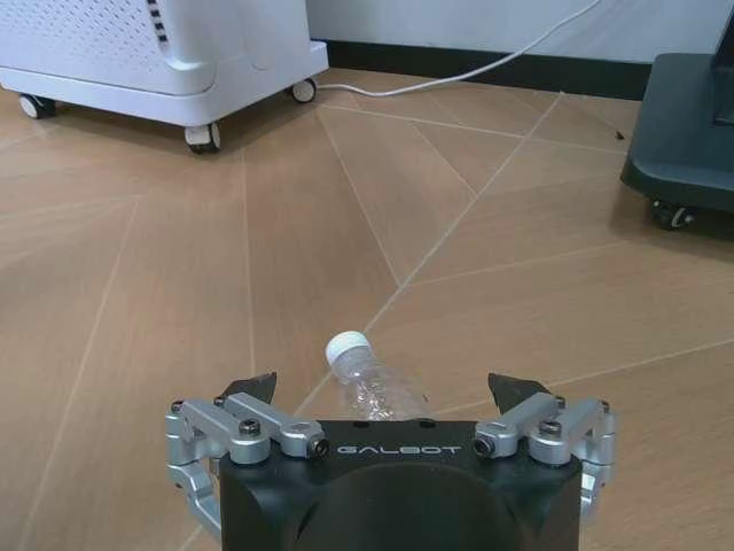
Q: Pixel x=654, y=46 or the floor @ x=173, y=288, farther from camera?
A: Between pixel x=654, y=46 and the floor @ x=173, y=288, the greater distance from the camera belongs to pixel x=654, y=46.
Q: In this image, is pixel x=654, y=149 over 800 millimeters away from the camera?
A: No.
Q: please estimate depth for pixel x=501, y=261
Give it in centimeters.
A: The distance between the lens and pixel x=501, y=261 is 45 centimeters.
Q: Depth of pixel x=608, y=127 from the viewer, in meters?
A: From the viewpoint of this photo, pixel x=608, y=127 is 0.69 meters away.
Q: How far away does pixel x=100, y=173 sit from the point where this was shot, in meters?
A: The depth of pixel x=100, y=173 is 0.67 meters.
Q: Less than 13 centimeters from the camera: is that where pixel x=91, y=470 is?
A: No.
